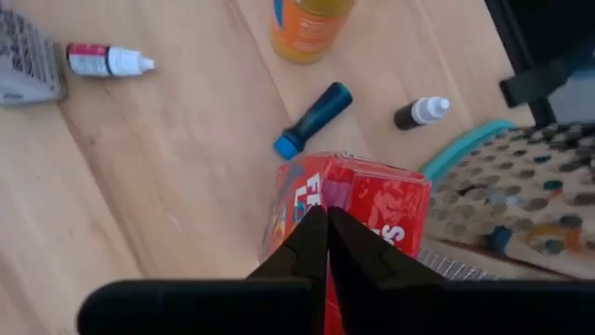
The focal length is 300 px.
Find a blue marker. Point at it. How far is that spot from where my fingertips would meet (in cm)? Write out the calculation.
Where the fingertips would meet: pixel (327, 222), depth ≈ 11.0 cm
Blue marker: pixel (314, 118), depth ≈ 21.1 cm
Ahead = object depth - fingertip depth = 21.1 - 11.0 = 10.1 cm
Right of the fingertips ≈ 0.0 cm
Down from the fingertips ≈ -5.5 cm
Total distance = √(ahead² + right² + down²) = √(10.1² + 0.0² + (-5.5)²) = 11.5 cm
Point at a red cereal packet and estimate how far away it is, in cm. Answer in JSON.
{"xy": [373, 201], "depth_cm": 11.0}
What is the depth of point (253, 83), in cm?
21.3
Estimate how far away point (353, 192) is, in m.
0.109
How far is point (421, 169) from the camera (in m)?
0.234
